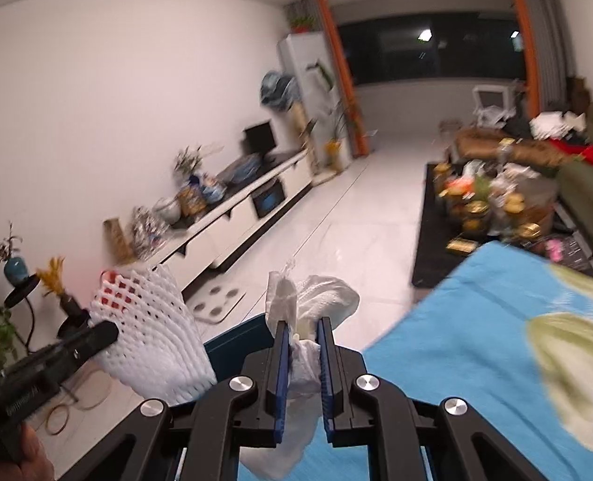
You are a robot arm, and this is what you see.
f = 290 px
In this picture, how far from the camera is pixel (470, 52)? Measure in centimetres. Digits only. 309.4
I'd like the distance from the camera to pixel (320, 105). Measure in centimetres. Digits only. 348.8
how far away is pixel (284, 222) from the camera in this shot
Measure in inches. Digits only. 104.0
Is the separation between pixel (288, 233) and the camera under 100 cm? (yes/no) No.
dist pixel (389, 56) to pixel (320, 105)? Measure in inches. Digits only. 66.2
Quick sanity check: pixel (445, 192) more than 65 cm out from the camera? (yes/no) Yes.
